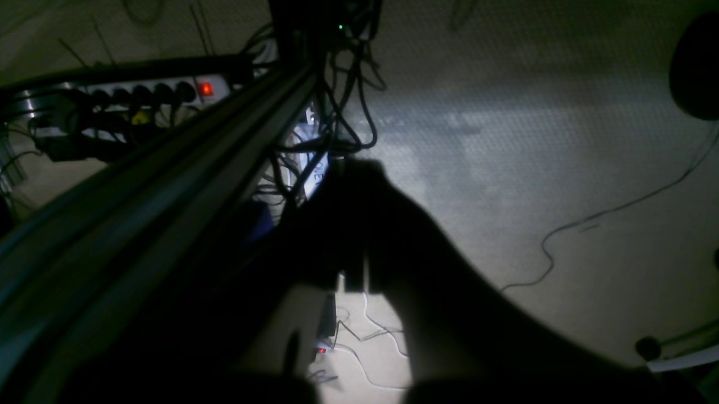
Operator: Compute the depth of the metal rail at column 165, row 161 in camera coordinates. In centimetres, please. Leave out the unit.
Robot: 18.7
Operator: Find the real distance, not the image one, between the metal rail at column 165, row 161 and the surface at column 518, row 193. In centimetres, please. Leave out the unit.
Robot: 73.3
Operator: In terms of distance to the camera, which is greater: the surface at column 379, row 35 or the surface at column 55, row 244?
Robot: surface at column 379, row 35
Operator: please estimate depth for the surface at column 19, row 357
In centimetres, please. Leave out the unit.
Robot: 10.2
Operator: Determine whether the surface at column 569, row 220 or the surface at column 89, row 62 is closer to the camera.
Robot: surface at column 89, row 62
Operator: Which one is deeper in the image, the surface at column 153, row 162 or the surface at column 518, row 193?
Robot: surface at column 518, row 193
